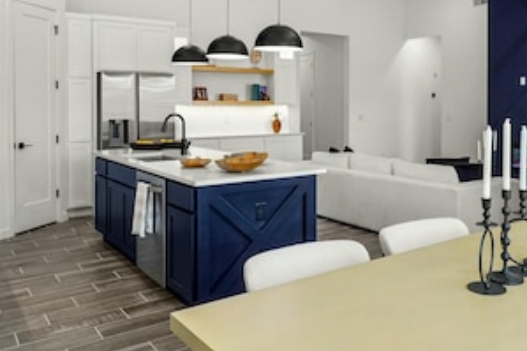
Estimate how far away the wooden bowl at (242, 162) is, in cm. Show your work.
Opposite edges: (216, 162), (268, 157)
Real span ≈ 37.2 cm
Span in pixels = √((268 - 216)² + (162 - 157)²) = 52 px
Focal length ≈ 520 px
Depth = focal length · real span / span in pixels = 520 · 37.2 / 52 = 372.0 cm
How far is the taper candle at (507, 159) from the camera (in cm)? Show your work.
Opposite edges: (506, 119), (506, 192)
Real span ≈ 23.5 cm
Span in pixels = 192 - 119 = 73 px
Depth = focal length · real span / span in pixels = 520 · 23.5 / 73 = 167.4 cm
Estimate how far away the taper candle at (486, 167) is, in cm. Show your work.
Opposite edges: (488, 126), (485, 200)
Real span ≈ 25.9 cm
Span in pixels = √((488 - 485)² + (200 - 126)²) = 74 px
Depth = focal length · real span / span in pixels = 520 · 25.9 / 74 = 182.0 cm
